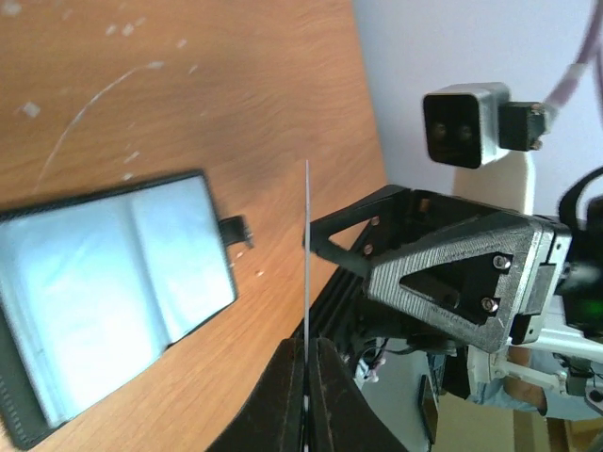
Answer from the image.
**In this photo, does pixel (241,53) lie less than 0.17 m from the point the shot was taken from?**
no

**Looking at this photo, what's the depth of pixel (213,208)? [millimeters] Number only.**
269

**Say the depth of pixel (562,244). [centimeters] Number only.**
17.1

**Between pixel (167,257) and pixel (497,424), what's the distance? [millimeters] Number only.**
4011

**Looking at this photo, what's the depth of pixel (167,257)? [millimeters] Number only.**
229

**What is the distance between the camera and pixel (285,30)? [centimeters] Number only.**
39.5

